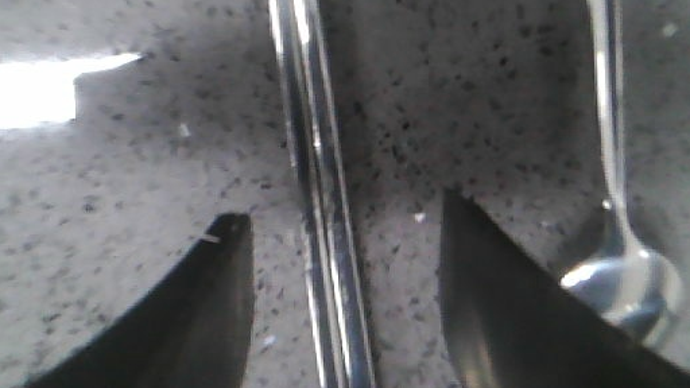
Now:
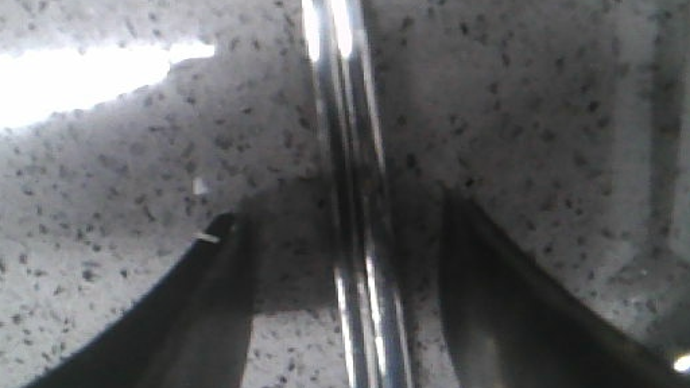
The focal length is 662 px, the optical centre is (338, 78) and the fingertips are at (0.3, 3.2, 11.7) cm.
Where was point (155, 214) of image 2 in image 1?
[146, 155]
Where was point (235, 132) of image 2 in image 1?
[212, 85]
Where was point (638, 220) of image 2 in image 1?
[545, 155]
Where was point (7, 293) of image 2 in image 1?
[19, 224]
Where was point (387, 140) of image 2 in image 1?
[337, 92]
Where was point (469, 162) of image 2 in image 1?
[405, 108]
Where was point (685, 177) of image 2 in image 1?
[582, 118]
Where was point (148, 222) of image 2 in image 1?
[140, 162]
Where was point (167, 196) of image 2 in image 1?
[156, 139]
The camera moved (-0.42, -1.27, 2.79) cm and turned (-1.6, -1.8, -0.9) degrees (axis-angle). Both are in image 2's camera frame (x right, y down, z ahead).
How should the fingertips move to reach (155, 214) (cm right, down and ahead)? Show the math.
In image 1: (146, 155)
Lens distortion: small
Without the rotation = (146, 155) rotated by (1.6, 1.8, 0.9) degrees = (168, 133)
Disparity in y = 133 − 214 = -81 px
Pixels from centre = 133 − 78 = 55 px
Depth = (focal length × move down − pixels from centre × move ahead) / disparity = (662 × (-1.27) − 55 × 2.79) / (-81) = (-840.74 − 153.45) / (-81) = -994.19 / (-81) = 12.3 cm
Right of the camera = (x − centre x) × depth / focal length = (155 − 338) × 12.3 / 662 = -3.4 cm
Down from the camera = (y − centre y) × depth / focal length = (214 − 78) × 12.3 / 662 = 2.5 cm
Offset = (right, down, depth) − fingertips = (-3.4, 2.5, 12.3) − (0.3, 3.2, 11.7) = (-3.7, -0.7, 0.6) cm
Would closing now pinch that exact spot? maybe
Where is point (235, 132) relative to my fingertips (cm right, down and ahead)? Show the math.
In image 1: (212, 85)
Lens distortion: small
Without the rotation = (212, 85) rotated by (1.6, 1.8, 0.9) degrees = (233, 65)
Disparity in y = 65 − 132 = -67 px
Pixels from centre = 65 − 78 = -13 px
Depth = (focal length × move down − pixels from centre × move ahead) / disparity = (662 × (-1.27) − (-13) × 2.79) / (-67) = (-840.74 − (-36.27)) / (-67) = -804.47 / (-67) = 12.0 cm
Right of the camera = (x − centre x) × depth / focal length = (235 − 338) × 12.0 / 662 = -1.9 cm
Down from the camera = (y − centre y) × depth / focal length = (132 − 78) × 12.0 / 662 = 1.0 cm
Offset = (right, down, depth) − fingertips = (-1.9, 1.0, 12.0) − (0.3, 3.2, 11.7) = (-2.2, -2.2, 0.3) cm
Would closing now pinch that exact spot? no
